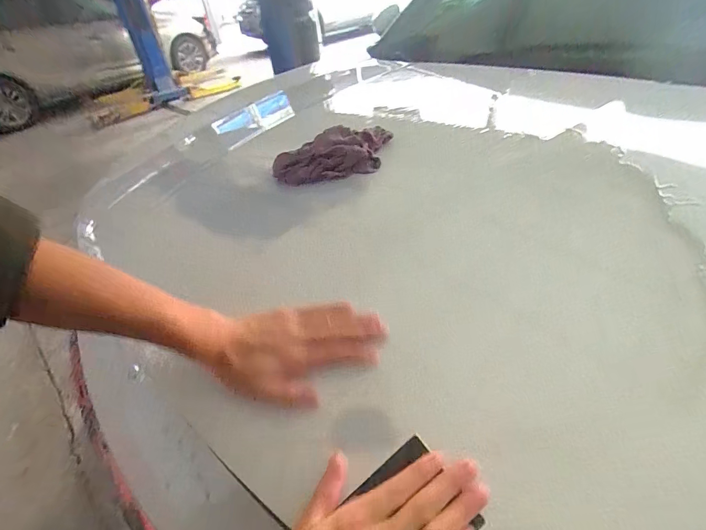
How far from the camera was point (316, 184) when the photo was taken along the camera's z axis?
23.95 inches

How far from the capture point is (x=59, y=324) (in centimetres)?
33.2

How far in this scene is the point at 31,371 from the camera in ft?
5.15

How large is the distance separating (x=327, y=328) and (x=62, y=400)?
5.476ft

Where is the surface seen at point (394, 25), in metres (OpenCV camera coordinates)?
(0.215, -1.232, 1.860)

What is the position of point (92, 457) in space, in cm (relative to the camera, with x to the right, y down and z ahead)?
(-93.4, 68.9, 129.6)

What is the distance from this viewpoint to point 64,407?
1427 mm

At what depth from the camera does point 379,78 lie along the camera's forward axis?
162.8cm

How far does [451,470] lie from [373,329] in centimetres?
13.9

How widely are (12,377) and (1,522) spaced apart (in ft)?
1.98

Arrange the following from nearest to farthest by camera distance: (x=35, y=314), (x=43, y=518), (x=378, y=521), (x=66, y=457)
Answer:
(x=378, y=521), (x=35, y=314), (x=43, y=518), (x=66, y=457)

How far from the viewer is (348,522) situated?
26.6 cm

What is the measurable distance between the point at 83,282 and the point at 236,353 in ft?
0.49

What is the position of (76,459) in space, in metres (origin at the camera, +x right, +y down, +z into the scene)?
(-0.988, 0.694, 1.291)

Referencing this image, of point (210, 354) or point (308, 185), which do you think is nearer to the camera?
point (210, 354)

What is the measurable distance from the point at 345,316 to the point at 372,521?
175 millimetres

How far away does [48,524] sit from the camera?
116.2 centimetres

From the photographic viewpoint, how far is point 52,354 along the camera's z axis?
1619mm

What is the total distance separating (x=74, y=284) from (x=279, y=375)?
0.659 feet

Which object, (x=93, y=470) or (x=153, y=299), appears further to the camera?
(x=93, y=470)

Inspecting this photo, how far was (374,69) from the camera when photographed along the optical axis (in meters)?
1.56

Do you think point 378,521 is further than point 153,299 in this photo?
No

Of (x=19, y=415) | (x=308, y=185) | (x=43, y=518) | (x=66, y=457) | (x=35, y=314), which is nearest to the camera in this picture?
(x=35, y=314)
